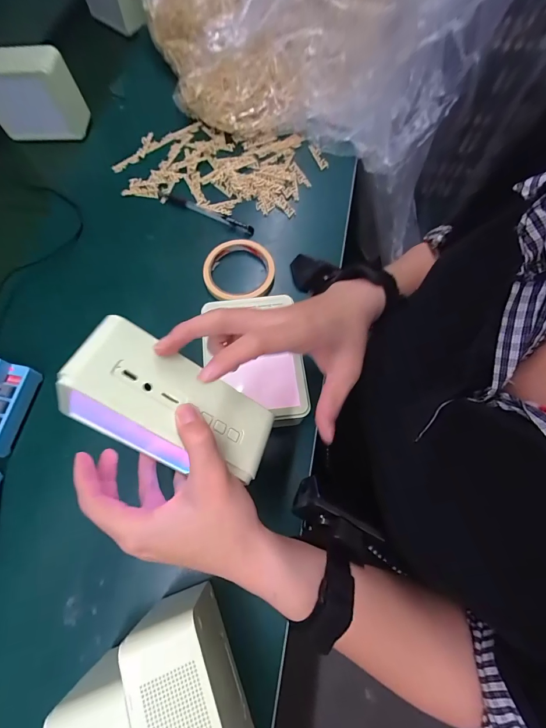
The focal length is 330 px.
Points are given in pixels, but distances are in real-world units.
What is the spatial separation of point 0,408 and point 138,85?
58.0 cm

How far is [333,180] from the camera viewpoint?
0.506 m

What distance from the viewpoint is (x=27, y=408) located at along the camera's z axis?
358 mm

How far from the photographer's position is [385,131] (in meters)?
0.530

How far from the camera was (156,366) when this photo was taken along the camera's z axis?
0.204 m

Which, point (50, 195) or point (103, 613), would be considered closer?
point (103, 613)

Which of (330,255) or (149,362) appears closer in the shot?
(149,362)

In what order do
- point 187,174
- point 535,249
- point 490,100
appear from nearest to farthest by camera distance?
point 535,249, point 187,174, point 490,100

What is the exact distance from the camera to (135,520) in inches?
7.54

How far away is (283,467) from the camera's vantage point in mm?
357

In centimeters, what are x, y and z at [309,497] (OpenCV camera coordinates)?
(2.6, 10.1, 24.3)

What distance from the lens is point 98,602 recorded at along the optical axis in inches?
11.72

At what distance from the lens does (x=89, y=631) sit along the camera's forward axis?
0.955 ft

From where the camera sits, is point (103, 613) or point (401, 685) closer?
point (401, 685)

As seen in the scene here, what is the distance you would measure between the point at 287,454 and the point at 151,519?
189 millimetres

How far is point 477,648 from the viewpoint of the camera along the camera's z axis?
0.227 m

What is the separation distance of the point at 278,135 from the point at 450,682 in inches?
26.12

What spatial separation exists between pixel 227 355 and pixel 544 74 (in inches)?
31.97

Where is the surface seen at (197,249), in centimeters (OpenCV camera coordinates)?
(-12.2, -17.7, 50.7)

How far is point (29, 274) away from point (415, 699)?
600 mm

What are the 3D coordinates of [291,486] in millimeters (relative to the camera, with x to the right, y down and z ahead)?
(18, 135, 353)

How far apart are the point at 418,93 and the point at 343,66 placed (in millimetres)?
126

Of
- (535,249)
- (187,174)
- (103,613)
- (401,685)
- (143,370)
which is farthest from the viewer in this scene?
(187,174)
